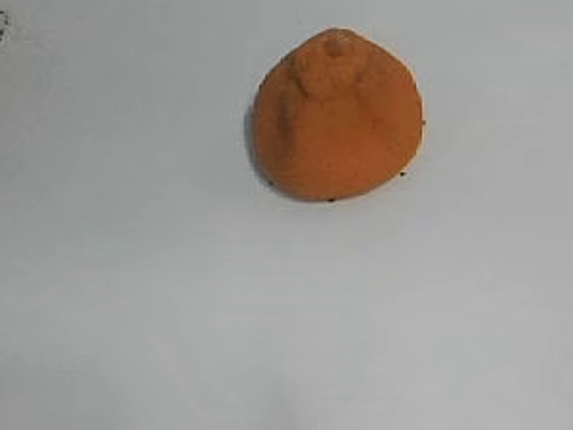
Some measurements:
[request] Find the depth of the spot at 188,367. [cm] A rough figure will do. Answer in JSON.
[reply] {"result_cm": 42}
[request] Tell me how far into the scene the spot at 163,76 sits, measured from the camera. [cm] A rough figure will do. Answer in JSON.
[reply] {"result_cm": 54}
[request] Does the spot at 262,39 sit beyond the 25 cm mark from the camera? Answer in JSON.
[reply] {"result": true}
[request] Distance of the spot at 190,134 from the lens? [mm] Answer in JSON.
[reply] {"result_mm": 510}
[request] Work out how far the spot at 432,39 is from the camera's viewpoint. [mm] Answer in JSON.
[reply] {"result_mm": 540}
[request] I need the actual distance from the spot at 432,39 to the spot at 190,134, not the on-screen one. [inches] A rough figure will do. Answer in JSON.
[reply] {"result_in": 6}
